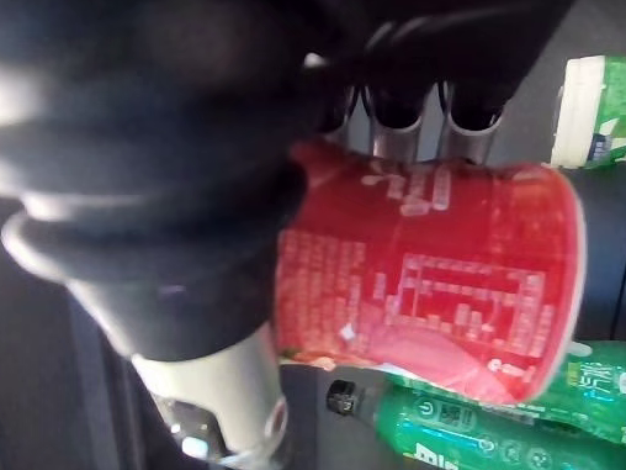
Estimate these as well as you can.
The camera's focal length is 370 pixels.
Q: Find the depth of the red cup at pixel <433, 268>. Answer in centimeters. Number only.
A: 8.6
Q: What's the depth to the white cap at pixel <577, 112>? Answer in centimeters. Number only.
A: 18.5
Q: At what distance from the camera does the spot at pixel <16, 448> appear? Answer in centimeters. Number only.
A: 24.4
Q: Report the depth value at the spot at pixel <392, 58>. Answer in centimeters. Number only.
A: 7.5
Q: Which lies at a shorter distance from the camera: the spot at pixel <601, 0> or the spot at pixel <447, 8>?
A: spot at pixel <447, 8>
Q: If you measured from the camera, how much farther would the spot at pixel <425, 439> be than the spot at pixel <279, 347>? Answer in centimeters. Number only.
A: 19.6
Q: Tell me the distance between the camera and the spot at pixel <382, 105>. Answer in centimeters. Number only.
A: 12.5
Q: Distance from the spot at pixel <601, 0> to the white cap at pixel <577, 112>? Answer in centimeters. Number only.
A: 18.1
